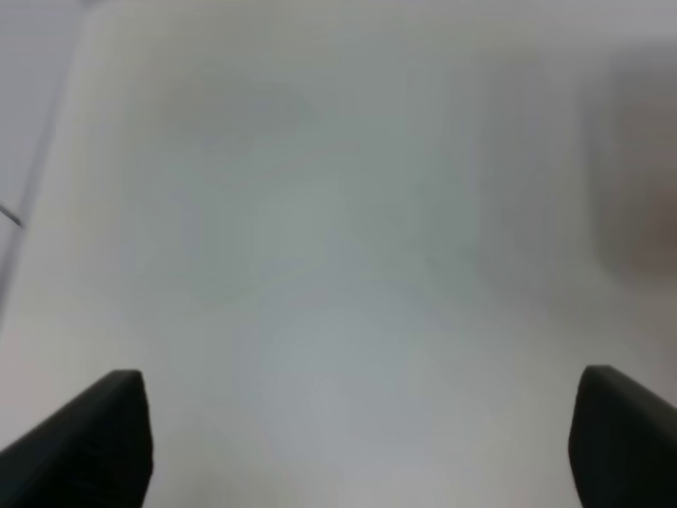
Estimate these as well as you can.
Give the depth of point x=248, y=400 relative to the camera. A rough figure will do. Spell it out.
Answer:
four hundred sixty-six millimetres
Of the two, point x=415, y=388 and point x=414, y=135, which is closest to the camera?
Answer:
point x=415, y=388
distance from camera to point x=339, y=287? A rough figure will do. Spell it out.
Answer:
four hundred ninety-seven millimetres
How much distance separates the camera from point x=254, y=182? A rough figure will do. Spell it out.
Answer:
five hundred forty-three millimetres
